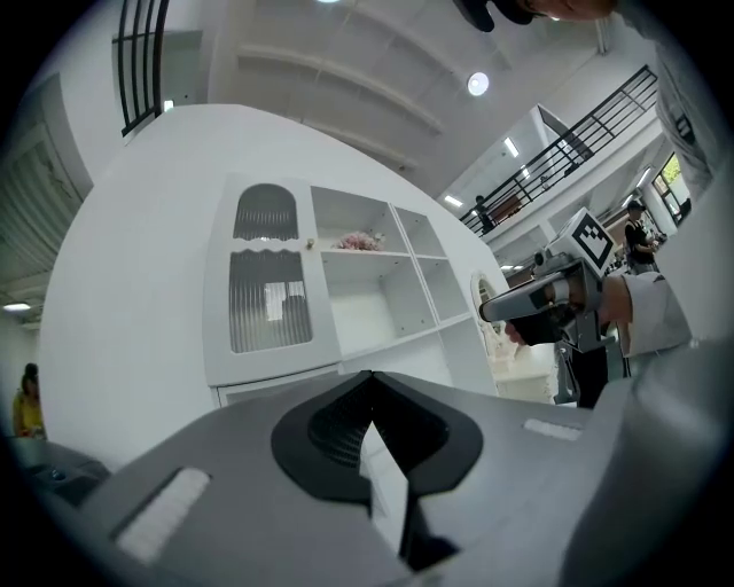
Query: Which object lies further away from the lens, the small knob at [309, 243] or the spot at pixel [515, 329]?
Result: The small knob at [309, 243]
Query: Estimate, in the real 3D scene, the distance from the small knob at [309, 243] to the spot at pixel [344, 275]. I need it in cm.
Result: About 26.5cm
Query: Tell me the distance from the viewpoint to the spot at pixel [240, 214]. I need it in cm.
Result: About 40.2cm
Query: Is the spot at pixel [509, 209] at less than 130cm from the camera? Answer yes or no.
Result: No
